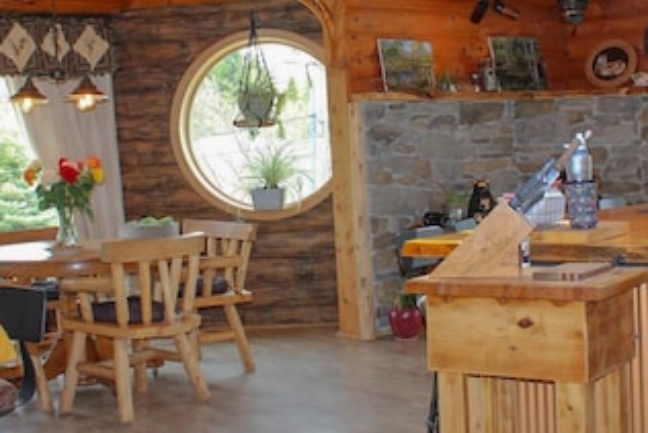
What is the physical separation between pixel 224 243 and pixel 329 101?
1257 mm

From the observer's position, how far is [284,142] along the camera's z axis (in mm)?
7879

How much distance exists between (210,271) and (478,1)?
2798mm

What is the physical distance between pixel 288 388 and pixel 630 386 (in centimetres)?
256

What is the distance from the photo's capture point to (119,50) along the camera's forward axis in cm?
798

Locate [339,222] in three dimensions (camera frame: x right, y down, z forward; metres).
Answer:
(0.10, 0.04, 7.17)

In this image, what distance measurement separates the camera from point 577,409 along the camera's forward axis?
3014 millimetres

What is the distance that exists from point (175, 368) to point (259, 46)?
7.90 feet

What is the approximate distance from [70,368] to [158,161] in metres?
2.64

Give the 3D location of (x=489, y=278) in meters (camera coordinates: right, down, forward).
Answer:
(0.47, 0.17, 3.16)

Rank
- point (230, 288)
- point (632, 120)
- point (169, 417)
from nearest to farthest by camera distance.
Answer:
point (169, 417)
point (230, 288)
point (632, 120)

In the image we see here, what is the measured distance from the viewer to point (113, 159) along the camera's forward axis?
7.97 metres

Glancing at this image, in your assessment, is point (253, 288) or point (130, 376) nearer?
point (130, 376)

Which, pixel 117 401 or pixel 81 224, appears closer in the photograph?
pixel 117 401

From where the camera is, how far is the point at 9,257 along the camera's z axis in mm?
5422

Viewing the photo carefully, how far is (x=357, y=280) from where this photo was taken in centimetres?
708

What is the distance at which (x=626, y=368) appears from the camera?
11.1 ft

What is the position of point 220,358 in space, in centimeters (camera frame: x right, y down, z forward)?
(-62, 85, 680)

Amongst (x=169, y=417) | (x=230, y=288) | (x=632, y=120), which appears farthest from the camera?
(x=632, y=120)

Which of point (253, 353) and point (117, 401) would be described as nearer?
point (117, 401)

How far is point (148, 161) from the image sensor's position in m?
7.95

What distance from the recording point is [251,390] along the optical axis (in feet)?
19.1

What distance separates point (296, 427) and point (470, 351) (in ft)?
6.83
